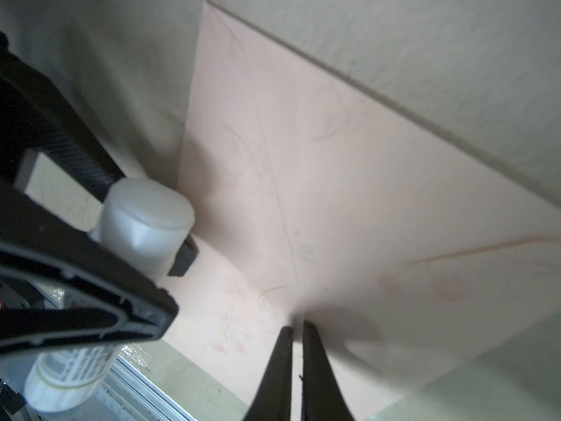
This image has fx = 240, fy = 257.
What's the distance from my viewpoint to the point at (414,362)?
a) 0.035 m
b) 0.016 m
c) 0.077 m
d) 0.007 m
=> c
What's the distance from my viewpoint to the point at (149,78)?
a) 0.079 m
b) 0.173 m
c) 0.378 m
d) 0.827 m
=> a
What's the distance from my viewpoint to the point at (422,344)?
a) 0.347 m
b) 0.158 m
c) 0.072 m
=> c
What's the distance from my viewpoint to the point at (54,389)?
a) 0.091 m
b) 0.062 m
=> a
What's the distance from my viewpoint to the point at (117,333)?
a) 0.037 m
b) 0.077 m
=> b
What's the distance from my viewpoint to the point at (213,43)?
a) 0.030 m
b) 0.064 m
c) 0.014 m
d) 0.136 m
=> b
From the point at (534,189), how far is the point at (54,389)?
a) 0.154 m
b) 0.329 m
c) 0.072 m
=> a
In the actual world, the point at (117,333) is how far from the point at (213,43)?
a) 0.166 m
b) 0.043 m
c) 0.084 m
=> c
